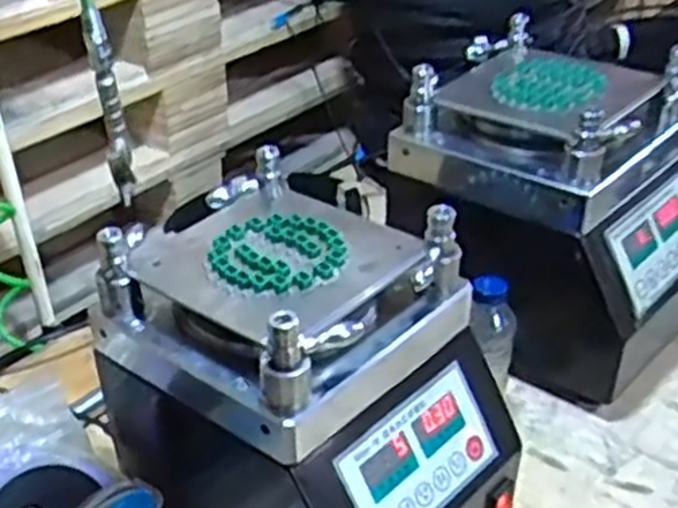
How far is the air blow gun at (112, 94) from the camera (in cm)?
84.7
